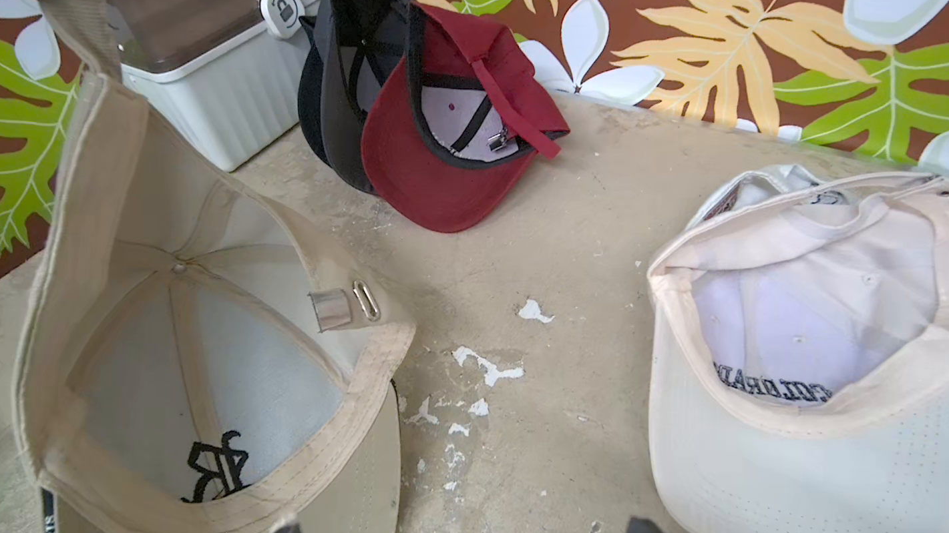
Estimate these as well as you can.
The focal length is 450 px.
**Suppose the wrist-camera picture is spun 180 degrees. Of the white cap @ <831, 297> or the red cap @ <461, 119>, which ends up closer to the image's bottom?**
the red cap

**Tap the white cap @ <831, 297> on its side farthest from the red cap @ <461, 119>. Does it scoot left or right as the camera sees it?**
left

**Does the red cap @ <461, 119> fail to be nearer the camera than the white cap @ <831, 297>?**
yes

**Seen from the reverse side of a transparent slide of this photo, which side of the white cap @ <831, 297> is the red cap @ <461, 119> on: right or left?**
right

